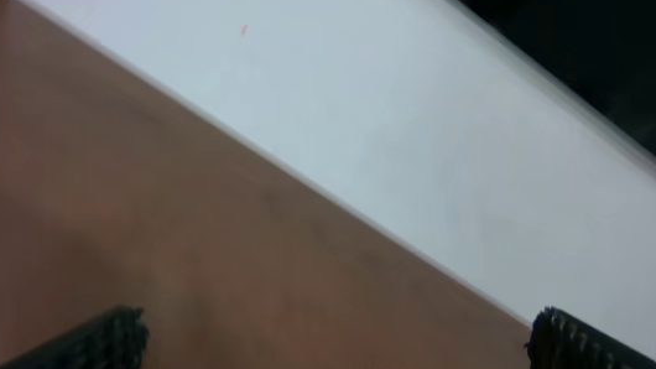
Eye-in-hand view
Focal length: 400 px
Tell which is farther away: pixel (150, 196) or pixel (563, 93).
pixel (563, 93)

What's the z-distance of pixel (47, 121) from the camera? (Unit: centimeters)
48.9 cm

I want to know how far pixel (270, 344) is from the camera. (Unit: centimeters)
42.7 cm

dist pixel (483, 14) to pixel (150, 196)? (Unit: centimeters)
51.6 cm

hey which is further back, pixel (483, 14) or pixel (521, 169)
pixel (521, 169)

